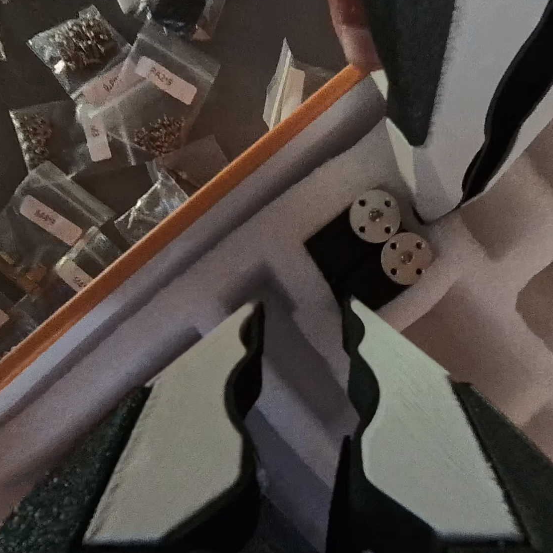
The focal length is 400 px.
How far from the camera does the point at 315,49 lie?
0.767 feet

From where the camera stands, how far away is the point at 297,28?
23.6 centimetres

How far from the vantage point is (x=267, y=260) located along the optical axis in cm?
14.7

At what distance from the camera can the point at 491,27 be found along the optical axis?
0.277ft

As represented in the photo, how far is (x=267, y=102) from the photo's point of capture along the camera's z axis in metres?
0.228

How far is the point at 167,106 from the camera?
228 mm

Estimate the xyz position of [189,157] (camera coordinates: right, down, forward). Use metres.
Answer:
(-0.042, -0.057, 0.223)

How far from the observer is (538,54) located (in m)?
0.108

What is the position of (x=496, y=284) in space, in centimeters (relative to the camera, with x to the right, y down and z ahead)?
(8.5, 0.5, 14.8)

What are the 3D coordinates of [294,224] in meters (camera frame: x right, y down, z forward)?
(0.008, -0.017, 0.150)

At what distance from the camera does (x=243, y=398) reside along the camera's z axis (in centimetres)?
10.0

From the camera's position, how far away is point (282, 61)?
0.753ft
